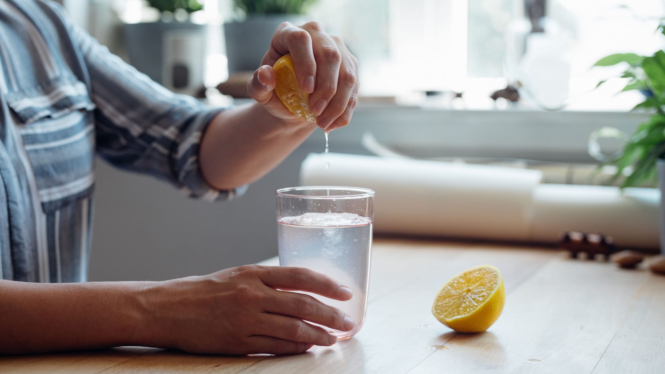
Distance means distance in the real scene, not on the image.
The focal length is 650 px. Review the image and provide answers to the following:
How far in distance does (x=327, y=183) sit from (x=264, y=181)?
0.62 meters

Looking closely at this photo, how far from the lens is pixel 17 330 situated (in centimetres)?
65

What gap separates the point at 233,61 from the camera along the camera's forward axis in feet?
6.84

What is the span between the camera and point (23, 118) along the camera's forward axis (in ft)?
3.50

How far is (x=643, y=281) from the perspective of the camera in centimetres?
102

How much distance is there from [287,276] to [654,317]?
1.60 ft

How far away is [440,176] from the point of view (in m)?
1.35

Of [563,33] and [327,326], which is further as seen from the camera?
[563,33]

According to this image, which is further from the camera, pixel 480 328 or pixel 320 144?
pixel 320 144

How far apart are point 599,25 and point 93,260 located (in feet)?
5.79

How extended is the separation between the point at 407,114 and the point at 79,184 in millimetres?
967

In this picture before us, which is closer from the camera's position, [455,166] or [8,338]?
[8,338]

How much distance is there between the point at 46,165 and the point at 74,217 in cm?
13

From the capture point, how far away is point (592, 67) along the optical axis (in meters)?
1.17

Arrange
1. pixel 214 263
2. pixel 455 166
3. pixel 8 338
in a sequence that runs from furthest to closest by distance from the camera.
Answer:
pixel 214 263
pixel 455 166
pixel 8 338

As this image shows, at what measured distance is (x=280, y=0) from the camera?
79.7 inches

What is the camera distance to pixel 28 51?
1.14 meters

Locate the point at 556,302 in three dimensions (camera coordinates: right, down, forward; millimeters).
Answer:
(310, 160, 894)

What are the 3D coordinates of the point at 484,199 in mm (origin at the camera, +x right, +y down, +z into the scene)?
(308, 26, 1311)

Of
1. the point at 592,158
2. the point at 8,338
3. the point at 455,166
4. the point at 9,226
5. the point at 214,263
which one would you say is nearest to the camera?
the point at 8,338

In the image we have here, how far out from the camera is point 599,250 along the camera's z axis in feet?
3.89

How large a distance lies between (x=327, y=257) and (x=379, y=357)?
4.6 inches

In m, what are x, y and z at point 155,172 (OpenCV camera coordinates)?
(-0.34, -0.03, 1.25)
